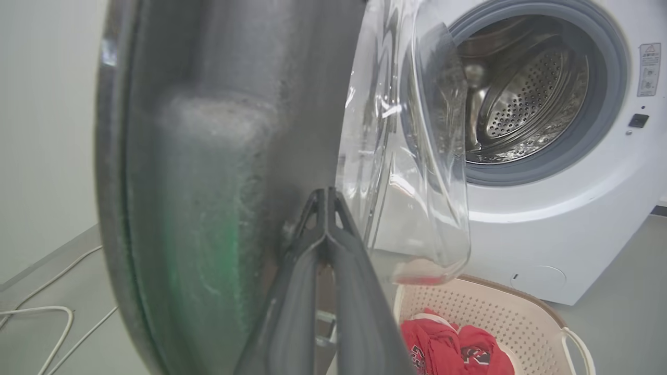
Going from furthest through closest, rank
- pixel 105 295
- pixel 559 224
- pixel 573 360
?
pixel 105 295
pixel 559 224
pixel 573 360

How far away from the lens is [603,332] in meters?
0.563

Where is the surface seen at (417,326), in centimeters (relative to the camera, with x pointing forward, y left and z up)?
(50.2, -17.1, -28.9)

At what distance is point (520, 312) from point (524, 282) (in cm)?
13.7

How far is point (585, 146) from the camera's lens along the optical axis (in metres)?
0.442

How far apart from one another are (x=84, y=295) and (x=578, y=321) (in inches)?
48.84

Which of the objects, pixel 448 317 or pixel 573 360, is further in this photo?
pixel 448 317

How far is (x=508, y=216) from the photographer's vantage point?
54.1 cm

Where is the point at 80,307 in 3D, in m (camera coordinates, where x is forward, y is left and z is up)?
(0.604, 0.620, -0.313)

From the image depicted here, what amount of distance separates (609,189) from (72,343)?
1.139 metres

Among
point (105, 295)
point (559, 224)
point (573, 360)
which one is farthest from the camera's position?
point (105, 295)

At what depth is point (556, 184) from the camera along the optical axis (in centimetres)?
48.8

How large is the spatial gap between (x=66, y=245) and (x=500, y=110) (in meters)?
1.394

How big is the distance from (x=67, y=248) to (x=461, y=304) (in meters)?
1.123

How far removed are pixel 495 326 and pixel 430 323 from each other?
141 mm

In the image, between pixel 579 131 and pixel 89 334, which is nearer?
pixel 579 131

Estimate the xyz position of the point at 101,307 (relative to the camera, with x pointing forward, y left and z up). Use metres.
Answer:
(0.607, 0.565, -0.311)

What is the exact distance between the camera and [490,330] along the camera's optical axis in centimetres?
53.8

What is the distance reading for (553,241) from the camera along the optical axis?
0.528m

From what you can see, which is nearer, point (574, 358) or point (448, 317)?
point (574, 358)

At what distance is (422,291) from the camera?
0.564 metres

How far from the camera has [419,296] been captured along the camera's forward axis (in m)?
0.569

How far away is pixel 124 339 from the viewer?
0.551m
